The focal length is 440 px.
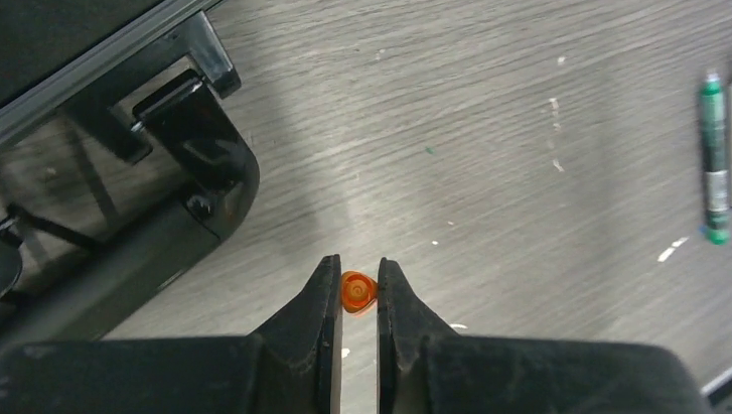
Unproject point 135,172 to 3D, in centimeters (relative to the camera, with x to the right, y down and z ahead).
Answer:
(-7.6, -1.1, 14.2)

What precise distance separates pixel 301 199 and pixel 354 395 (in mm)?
102

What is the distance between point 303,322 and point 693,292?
1.097ft

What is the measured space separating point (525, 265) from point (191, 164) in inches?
7.01

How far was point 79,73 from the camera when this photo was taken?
85 mm

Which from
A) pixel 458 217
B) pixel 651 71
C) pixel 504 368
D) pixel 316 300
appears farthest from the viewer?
pixel 651 71

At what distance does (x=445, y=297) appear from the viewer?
0.212 metres

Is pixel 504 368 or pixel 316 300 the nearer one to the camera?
pixel 504 368

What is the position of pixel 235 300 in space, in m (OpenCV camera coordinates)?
(-0.051, 0.036, 0.168)

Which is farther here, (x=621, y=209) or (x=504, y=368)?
(x=621, y=209)

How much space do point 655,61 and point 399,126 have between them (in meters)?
0.155

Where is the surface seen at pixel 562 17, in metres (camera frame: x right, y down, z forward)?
(0.089, -0.085, 0.197)

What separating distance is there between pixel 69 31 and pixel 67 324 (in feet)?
0.276

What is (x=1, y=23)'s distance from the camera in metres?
0.080

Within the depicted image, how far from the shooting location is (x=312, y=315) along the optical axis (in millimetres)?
89

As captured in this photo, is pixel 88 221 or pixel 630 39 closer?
pixel 88 221

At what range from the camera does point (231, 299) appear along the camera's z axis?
0.167 meters

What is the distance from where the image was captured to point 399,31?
0.167m

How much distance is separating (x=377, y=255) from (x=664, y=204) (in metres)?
0.195

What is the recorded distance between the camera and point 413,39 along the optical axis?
0.558ft

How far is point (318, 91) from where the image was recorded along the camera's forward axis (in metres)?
0.160

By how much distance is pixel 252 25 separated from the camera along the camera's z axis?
0.145 meters

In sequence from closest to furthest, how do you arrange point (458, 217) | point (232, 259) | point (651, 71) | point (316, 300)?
point (316, 300) → point (232, 259) → point (458, 217) → point (651, 71)
